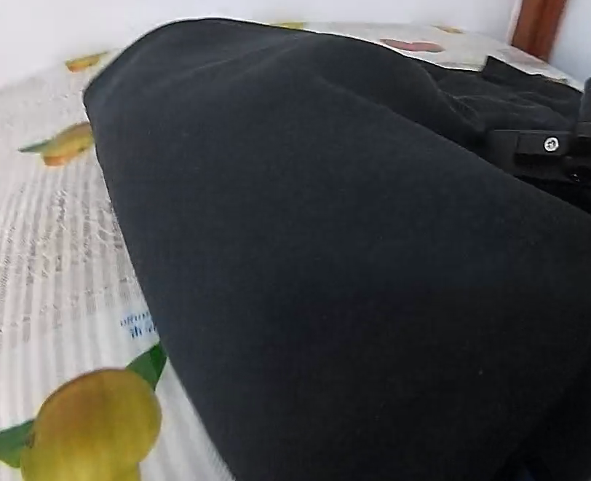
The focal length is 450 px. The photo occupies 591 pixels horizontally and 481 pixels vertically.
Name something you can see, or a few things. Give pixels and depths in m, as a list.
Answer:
- dark navy knit sweatshirt (375, 282): 0.106 m

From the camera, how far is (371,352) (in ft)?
0.324

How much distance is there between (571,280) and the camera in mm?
97

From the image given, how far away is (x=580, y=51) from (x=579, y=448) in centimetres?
72.2

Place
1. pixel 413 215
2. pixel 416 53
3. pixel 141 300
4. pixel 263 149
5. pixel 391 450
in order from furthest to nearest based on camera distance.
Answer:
pixel 416 53 → pixel 141 300 → pixel 263 149 → pixel 413 215 → pixel 391 450

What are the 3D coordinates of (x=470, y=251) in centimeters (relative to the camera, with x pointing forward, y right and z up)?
(10.5, 4.3, -0.2)

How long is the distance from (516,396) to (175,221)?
0.361 feet

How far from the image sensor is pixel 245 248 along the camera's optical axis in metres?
0.122

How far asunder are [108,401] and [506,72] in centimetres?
38.1

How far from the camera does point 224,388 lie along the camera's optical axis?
0.107 meters

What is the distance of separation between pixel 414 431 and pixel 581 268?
0.198 ft

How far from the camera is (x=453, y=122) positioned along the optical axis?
0.518 feet

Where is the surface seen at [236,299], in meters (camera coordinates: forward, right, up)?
(0.116, -0.016, -0.015)

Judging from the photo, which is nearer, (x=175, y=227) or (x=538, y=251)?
(x=538, y=251)

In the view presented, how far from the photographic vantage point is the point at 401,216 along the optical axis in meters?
0.113

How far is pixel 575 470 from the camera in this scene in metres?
0.112

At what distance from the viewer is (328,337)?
0.338 feet
